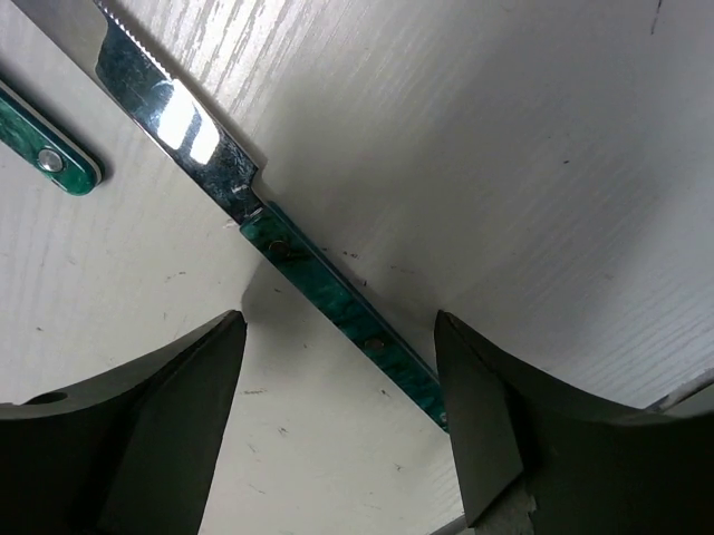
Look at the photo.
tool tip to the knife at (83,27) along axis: 3.0 centimeters
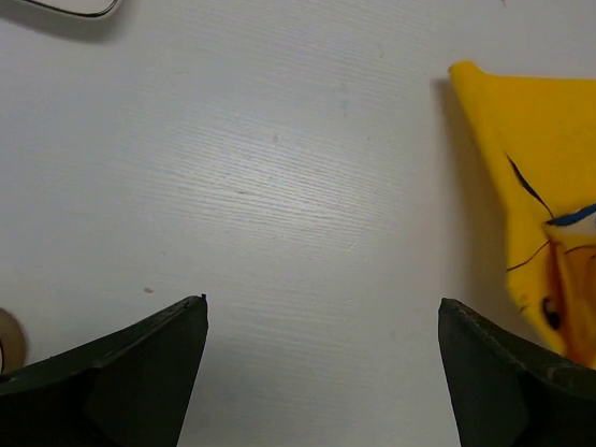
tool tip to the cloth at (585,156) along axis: 26.5 centimeters
